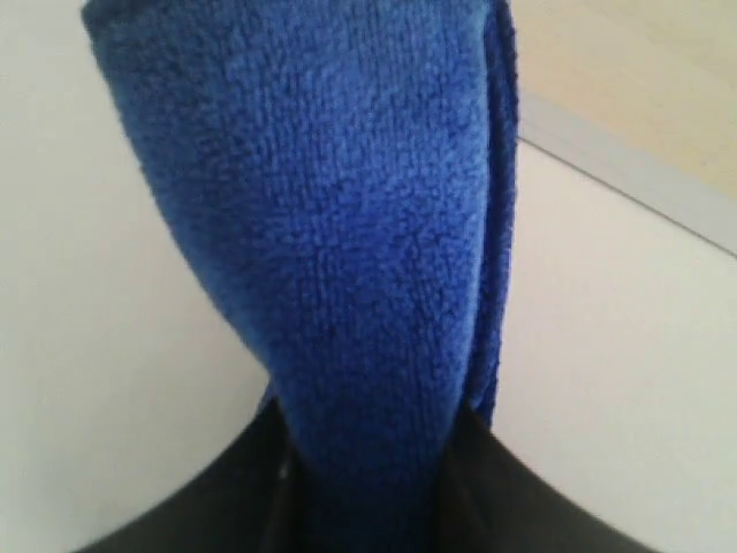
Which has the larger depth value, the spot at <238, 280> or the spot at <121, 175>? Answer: That's the spot at <121, 175>.
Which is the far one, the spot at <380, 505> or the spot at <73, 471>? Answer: The spot at <73, 471>, it's more distant.
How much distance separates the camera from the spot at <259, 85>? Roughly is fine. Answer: I'd say 71 millimetres.
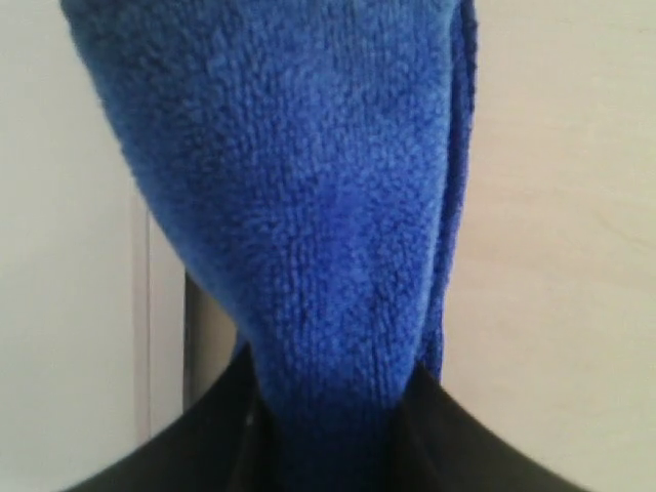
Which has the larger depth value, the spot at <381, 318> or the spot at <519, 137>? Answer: That's the spot at <519, 137>.
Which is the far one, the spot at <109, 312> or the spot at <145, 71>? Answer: The spot at <109, 312>, it's more distant.
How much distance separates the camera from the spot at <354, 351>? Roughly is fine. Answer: I'd say 83 millimetres.
